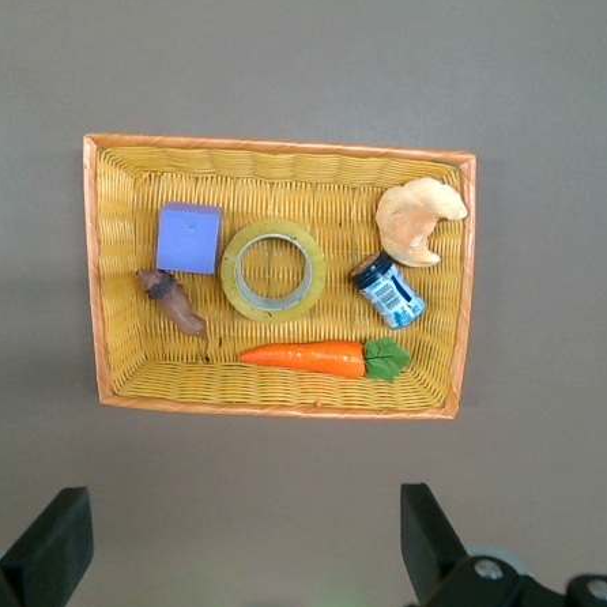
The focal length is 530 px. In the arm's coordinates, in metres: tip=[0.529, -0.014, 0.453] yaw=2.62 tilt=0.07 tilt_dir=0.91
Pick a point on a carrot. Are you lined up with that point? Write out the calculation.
Carrot: pixel (380, 359)
Spot straight below the gripper: (272, 281)
Error right in the picture ≈ 0.118 m
Error up in the picture ≈ -0.082 m
Picture right, in the arm's axes = (cos(yaw), sin(yaw)) = (cos(2.62), sin(2.62)) = (-0.867, 0.498)
Picture up, in the arm's axes = (-sin(yaw), cos(yaw)) = (-0.498, -0.867)
Move = error right × picture right + error up × picture up = 0.118 × (-0.867, 0.498) + (-0.082) × (-0.498, -0.867) = (-0.061, 0.130) m
New position = tip + move = (0.529, -0.014) + (-0.061, 0.130) = (0.468, 0.116) m
Length of the move = √((-0.061)² + 0.130²) = 0.144 m
Lined up (within 0.02 m)? 0.144 ≥ 0.02, so no
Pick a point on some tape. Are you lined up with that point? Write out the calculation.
Tape: pixel (266, 309)
Spot straight below the gripper: (272, 281)
Error right in the picture ≈ -0.007 m
Error up in the picture ≈ -0.025 m
Picture right, in the arm's axes = (cos(yaw), sin(yaw)) = (cos(2.62), sin(2.62)) = (-0.867, 0.498)
Picture up, in the arm's axes = (-sin(yaw), cos(yaw)) = (-0.498, -0.867)
Move = error right × picture right + error up × picture up = -0.007 × (-0.867, 0.498) + (-0.025) × (-0.498, -0.867) = (0.019, 0.018) m
New position = tip + move = (0.529, -0.014) + (0.019, 0.018) = (0.548, 0.004) m
Length of the move = √(0.019² + 0.018²) = 0.026 m
Lined up (within 0.02 m)? 0.026 ≥ 0.02, so no
